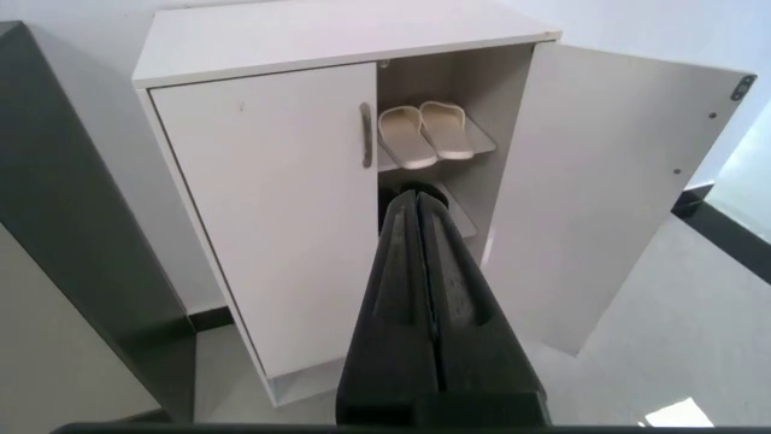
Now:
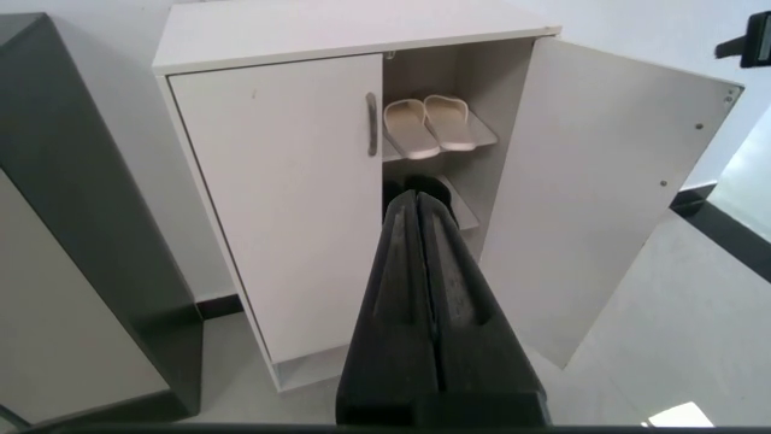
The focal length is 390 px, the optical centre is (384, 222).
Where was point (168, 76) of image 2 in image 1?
[149, 89]
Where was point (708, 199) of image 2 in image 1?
[706, 199]
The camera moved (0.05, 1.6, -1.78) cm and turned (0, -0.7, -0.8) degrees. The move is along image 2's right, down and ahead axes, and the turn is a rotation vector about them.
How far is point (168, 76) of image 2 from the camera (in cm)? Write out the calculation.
Same point in image 1: (149, 89)
Lens distortion: small
With the camera's turn undone = (149, 89) rotated by (0, 0.7, 0.8) degrees = (157, 87)
Parallax in x = 157 − 168 = -11 px
Pixels from centre = 157 − 384 = -227 px
Depth = (focal length × move right − pixels from centre × move ahead) ÷ parallax = (390 × 0.05 − (-227) × (-1.78)) ÷ (-11) = (19.5 − 404.06) ÷ (-11) = -384.56 ÷ (-11) = 35.0 cm
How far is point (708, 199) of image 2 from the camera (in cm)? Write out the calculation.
Same point in image 1: (706, 199)
Lens distortion: small
With the camera's turn undone = (706, 199) rotated by (0, 0.7, 0.8) degrees = (714, 203)
Parallax in x = 714 − 708 = 6 px, too small to triangulate
Estimated depth ≈ 127.4 cm
